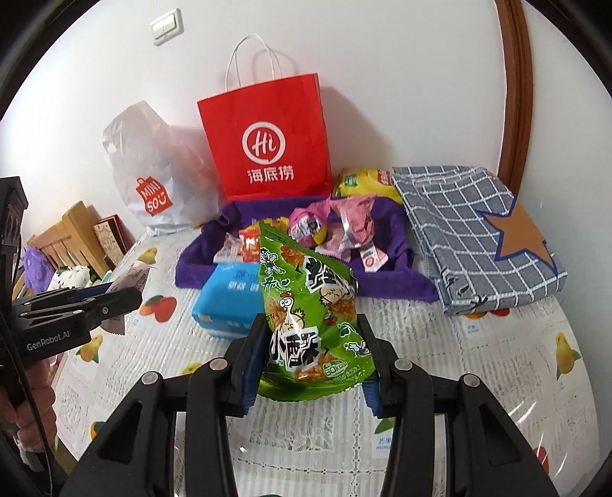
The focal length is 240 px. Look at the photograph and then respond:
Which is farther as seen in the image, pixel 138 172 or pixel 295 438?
pixel 138 172

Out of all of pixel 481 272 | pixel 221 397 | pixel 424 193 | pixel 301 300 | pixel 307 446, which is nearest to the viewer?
pixel 221 397

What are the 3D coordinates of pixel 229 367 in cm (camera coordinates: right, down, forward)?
(-2.9, 3.9, 7.6)

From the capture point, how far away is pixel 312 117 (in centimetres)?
34.3

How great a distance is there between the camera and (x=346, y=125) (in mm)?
448

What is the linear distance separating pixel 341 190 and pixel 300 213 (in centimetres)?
14.2

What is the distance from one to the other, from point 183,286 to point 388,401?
1.207ft

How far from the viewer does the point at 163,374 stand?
9.12 inches

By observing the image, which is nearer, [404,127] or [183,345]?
[183,345]

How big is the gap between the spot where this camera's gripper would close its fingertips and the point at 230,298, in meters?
0.142

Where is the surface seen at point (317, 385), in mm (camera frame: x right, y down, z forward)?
(3, 50, 85)

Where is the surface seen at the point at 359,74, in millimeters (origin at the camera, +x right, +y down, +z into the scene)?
(101, -378, 364)

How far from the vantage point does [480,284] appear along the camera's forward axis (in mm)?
237

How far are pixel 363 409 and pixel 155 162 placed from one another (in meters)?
0.521

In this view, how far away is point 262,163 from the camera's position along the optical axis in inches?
16.39

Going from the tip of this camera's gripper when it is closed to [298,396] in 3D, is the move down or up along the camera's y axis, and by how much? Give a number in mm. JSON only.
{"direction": "down", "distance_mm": 21}

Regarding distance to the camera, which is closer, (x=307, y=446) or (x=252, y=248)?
(x=307, y=446)

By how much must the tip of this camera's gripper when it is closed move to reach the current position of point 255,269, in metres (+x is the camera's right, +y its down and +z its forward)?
(-0.065, -0.025, 0.142)

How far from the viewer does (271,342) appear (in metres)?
0.097

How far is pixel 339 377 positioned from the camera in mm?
83

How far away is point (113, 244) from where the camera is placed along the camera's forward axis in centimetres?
68.3

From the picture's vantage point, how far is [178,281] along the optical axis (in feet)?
1.139

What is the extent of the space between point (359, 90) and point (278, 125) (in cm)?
19.9

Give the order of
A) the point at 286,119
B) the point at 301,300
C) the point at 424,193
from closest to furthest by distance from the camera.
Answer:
1. the point at 301,300
2. the point at 286,119
3. the point at 424,193

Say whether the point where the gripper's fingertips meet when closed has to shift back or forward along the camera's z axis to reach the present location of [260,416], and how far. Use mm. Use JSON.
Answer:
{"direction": "forward", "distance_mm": 63}

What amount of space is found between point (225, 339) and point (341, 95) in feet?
1.613

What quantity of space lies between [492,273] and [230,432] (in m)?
0.368
